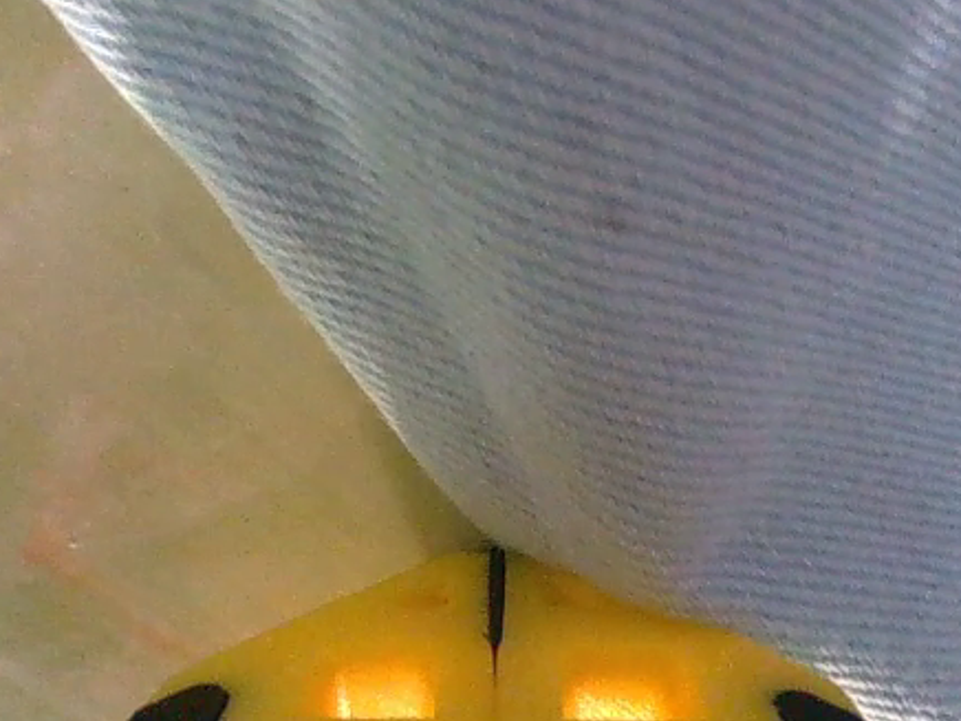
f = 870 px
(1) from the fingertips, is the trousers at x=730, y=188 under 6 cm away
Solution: Yes.
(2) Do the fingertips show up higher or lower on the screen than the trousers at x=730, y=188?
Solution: Lower.
